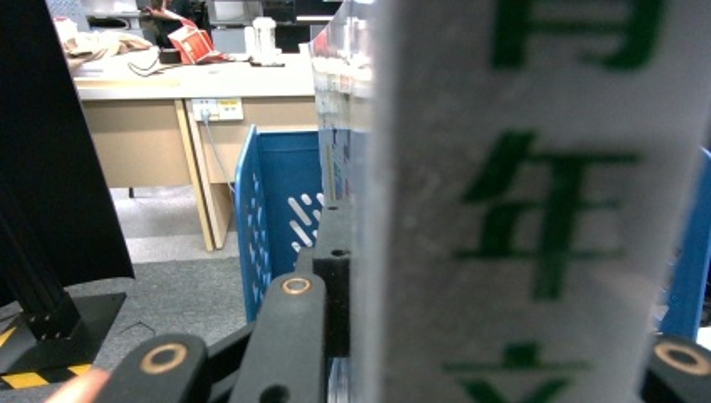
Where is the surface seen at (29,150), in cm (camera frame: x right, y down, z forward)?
(-89.6, -14.2, 99.2)

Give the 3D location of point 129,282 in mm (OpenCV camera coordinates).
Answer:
(-887, 319, 1424)

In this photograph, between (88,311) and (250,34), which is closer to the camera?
(88,311)

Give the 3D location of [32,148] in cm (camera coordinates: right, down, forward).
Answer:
(-88.6, -14.7, 99.2)

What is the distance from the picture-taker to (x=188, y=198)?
200.9 cm

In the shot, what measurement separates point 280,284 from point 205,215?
158.5cm

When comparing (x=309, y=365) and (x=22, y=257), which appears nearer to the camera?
(x=309, y=365)

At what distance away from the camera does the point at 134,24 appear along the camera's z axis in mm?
4092

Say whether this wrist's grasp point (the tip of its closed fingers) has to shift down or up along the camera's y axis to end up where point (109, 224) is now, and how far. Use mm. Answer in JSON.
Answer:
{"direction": "down", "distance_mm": 65}

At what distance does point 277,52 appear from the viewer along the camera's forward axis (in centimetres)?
158.8

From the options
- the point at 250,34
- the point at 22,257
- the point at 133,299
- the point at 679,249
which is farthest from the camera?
the point at 250,34

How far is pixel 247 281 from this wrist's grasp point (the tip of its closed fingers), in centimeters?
8.8

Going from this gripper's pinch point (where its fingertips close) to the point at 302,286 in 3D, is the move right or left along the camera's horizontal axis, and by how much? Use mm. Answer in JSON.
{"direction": "left", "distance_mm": 21}

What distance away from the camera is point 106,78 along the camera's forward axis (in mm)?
1218

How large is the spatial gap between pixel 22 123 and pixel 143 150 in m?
0.415

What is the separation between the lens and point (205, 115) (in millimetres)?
1318

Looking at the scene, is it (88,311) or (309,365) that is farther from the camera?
(88,311)

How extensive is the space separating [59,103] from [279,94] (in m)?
0.637

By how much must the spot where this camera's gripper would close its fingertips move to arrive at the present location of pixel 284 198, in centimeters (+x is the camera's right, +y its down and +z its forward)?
(-5.9, -1.0, 14.3)

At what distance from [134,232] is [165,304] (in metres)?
0.578

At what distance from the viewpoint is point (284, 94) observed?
131.9 centimetres

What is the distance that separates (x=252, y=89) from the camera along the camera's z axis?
129.9 cm

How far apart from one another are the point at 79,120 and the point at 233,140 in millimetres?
489

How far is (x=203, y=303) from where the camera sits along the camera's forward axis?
52.87 inches

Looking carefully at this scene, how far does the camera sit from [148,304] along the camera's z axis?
132.5cm

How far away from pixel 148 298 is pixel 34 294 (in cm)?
34.2

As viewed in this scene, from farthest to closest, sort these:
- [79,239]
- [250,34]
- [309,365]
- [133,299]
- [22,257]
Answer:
[250,34], [133,299], [79,239], [22,257], [309,365]
